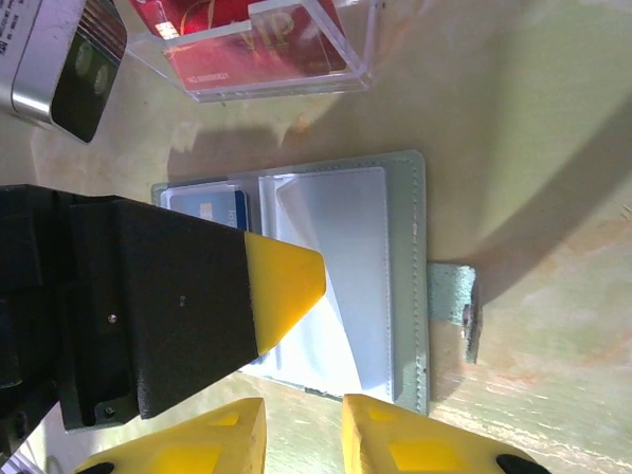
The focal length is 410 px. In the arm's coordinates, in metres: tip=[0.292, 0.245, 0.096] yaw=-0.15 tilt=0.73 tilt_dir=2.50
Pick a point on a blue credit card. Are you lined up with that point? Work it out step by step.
Blue credit card: pixel (209, 206)
Going straight down, the gripper lands at: (434, 329)
Gap right in the image ≈ -0.110 m
Gap up in the image ≈ 0.049 m
Image right, in the arm's axes = (cos(yaw), sin(yaw)) = (cos(-0.15), sin(-0.15)) = (0.989, -0.149)
Image up, in the arm's axes = (-sin(yaw), cos(yaw)) = (0.149, 0.989)
Move = gap right × image right + gap up × image up = -0.110 × (0.989, -0.149) + 0.049 × (0.149, 0.989) = (-0.101, 0.065) m
Target = tip + move = (0.292, 0.245) + (-0.101, 0.065) = (0.191, 0.310) m
Distance to move = √((-0.101)² + 0.065²) = 0.120 m
Lined up (within 0.02 m)? 0.120 ≥ 0.02, so no
